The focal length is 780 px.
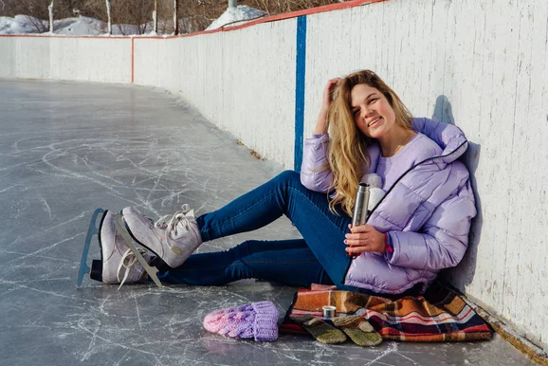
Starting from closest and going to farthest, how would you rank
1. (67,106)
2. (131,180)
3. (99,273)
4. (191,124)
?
(99,273), (131,180), (191,124), (67,106)

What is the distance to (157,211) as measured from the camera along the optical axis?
15.6 feet

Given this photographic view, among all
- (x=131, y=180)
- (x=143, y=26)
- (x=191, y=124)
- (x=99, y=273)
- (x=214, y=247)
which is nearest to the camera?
(x=99, y=273)

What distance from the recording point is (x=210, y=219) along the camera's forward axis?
3204mm

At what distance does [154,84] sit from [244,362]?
58.4ft

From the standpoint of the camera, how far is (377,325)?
2.76 meters

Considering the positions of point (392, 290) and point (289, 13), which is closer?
point (392, 290)

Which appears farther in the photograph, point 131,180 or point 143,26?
point 143,26

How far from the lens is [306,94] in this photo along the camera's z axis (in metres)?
5.66

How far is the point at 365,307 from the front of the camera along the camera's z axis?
2.85 m

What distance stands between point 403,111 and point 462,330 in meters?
0.89

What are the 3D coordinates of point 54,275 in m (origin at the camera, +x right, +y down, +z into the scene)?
(-0.97, 0.41, 3.46)

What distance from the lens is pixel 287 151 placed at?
6136 millimetres

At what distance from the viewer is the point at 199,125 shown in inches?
397

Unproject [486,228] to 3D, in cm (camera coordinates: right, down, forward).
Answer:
(78, 16, 285)

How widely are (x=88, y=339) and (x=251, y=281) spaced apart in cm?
92

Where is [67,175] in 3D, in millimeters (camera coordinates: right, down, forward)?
(-1594, -55, 6041)

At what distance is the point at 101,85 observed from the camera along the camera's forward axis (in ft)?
65.9

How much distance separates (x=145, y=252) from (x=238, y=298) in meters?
0.45

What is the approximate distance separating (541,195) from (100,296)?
5.82ft

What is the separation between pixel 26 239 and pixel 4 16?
43.5m

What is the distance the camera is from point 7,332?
9.10 feet
